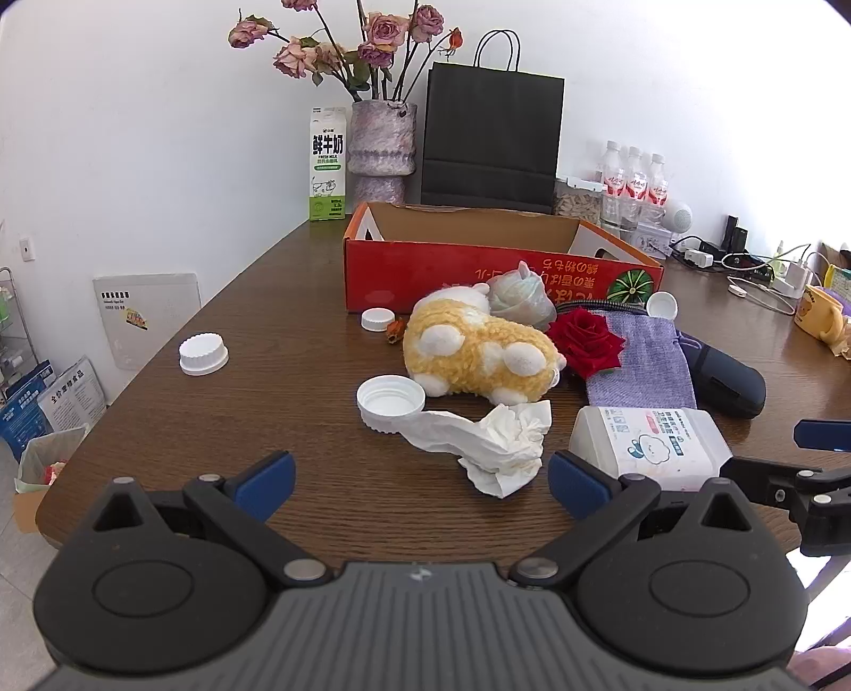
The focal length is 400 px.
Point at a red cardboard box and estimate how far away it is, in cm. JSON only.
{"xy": [403, 253], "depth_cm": 33.6}
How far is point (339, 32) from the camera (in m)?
0.61
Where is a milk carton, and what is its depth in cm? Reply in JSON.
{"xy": [326, 120], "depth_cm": 64.4}
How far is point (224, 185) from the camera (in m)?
0.78
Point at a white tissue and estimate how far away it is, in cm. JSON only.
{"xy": [500, 449], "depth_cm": 18.7}
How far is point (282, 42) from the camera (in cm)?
61.8
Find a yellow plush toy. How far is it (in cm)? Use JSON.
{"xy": [456, 348], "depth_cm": 23.7}
